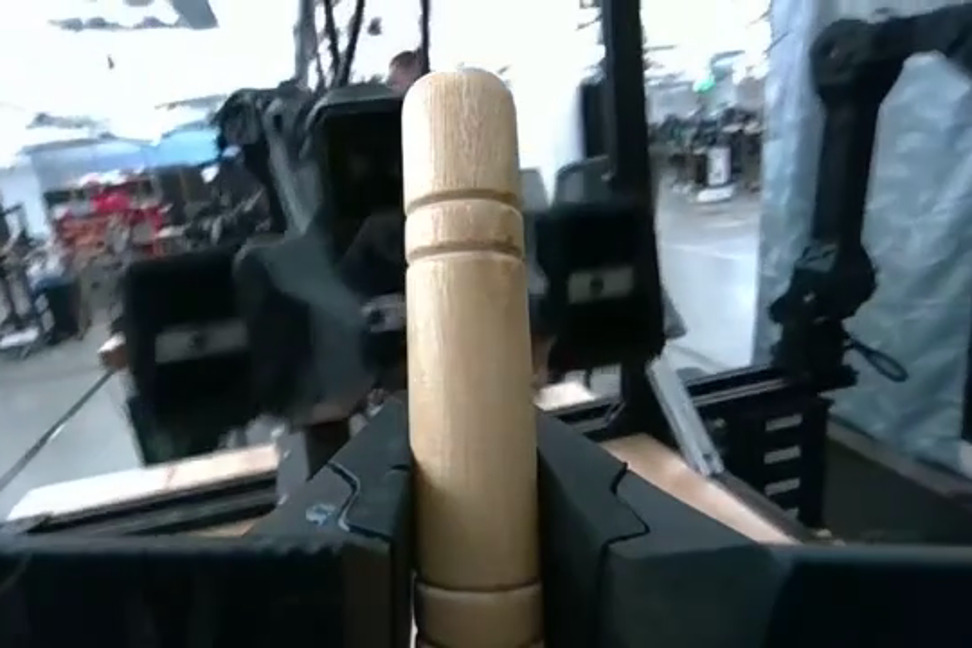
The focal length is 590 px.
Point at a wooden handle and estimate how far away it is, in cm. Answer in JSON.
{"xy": [468, 348], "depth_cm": 8.1}
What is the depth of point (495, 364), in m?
0.080
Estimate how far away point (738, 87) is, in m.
4.232
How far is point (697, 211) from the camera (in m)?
4.340
